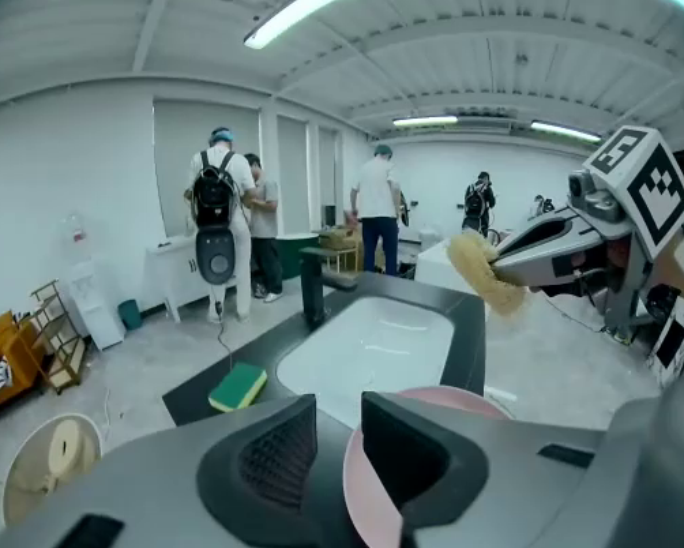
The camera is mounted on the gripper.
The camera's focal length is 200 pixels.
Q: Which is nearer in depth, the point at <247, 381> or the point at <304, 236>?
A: the point at <247, 381>
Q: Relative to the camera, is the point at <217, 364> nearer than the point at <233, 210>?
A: yes
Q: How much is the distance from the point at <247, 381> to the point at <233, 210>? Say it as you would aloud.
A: one hundred fifty-six centimetres
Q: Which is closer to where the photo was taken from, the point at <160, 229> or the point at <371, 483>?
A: the point at <371, 483>
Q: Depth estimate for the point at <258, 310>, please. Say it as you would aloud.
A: two hundred centimetres
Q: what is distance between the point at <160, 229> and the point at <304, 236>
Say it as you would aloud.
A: one hundred ninety centimetres
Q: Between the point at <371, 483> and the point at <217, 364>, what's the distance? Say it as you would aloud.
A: thirty-five centimetres
